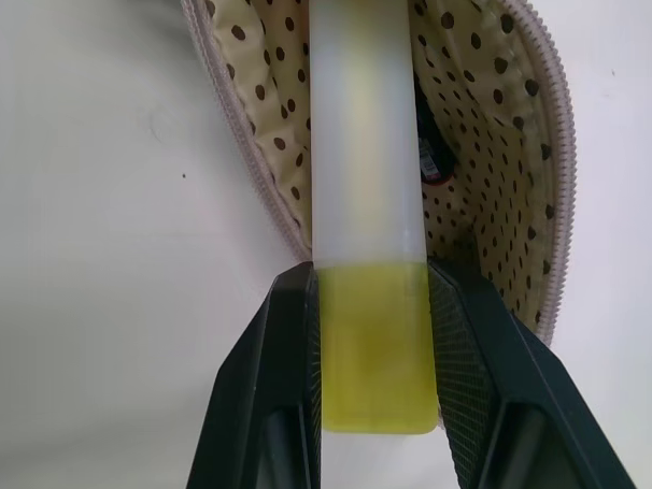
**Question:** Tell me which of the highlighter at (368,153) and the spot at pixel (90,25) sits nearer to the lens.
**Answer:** The highlighter at (368,153).

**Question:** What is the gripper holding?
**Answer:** A white and yellow-green highlighter

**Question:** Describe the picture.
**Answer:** A dark two-fingered gripper holds a white and yellow-green highlighter over an open zippered pouch with a polka-dot lining on a white surface.

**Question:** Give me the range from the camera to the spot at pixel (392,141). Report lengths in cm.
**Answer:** About 10 cm.

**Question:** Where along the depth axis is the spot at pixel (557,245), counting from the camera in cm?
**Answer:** About 9 cm.

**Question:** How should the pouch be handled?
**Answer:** Gently, by its fabric edge, keeping it open

